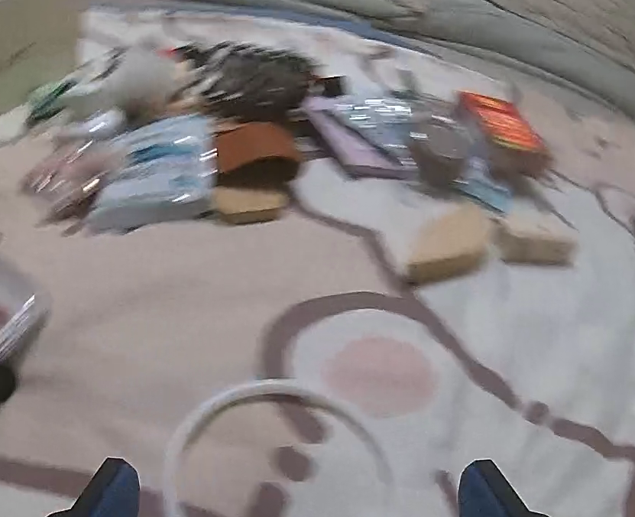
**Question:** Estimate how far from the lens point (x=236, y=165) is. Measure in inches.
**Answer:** ~10.1 in

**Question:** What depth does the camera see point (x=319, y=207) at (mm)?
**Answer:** ~274 mm

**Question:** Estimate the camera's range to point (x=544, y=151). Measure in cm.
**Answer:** ~33.4 cm

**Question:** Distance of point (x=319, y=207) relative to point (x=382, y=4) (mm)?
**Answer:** ~664 mm

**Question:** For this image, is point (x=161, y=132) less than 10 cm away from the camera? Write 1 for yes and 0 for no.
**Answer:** 0

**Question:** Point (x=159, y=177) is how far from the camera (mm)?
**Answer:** ~246 mm

